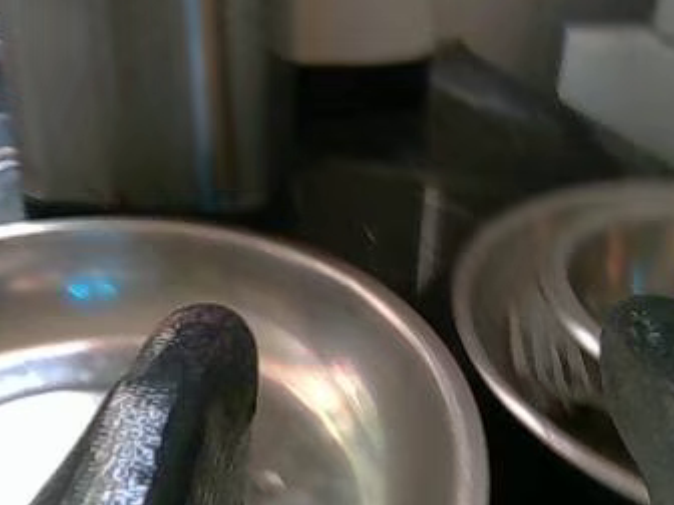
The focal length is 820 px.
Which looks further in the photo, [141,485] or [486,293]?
[486,293]

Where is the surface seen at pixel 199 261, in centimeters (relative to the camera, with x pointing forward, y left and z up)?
(25.3, 4.4, -0.3)

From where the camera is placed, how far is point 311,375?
0.746 feet

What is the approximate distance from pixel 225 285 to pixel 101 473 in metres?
0.187

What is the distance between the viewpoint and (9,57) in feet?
1.046

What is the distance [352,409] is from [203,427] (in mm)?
147

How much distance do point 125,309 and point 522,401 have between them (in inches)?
5.11

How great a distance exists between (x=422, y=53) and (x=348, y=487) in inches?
13.88

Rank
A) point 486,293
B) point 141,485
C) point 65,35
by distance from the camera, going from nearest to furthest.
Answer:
point 141,485 → point 486,293 → point 65,35

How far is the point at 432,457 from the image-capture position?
0.181 meters

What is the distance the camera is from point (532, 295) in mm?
234

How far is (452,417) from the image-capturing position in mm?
185

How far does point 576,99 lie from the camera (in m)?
0.565

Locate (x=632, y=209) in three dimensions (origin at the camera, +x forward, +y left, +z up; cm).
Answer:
(25.4, -9.6, 1.4)

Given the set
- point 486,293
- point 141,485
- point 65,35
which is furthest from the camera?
point 65,35

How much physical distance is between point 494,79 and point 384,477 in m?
0.419

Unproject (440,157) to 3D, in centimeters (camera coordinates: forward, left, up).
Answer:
(42.7, -5.6, 5.1)

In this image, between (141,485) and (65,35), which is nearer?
(141,485)

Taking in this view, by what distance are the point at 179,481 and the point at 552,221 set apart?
21.7cm

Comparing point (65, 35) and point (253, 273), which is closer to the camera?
point (253, 273)

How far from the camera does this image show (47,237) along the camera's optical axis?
25.6cm

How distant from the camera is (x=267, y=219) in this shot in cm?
34.5

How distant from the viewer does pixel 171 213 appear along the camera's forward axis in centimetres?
33.0
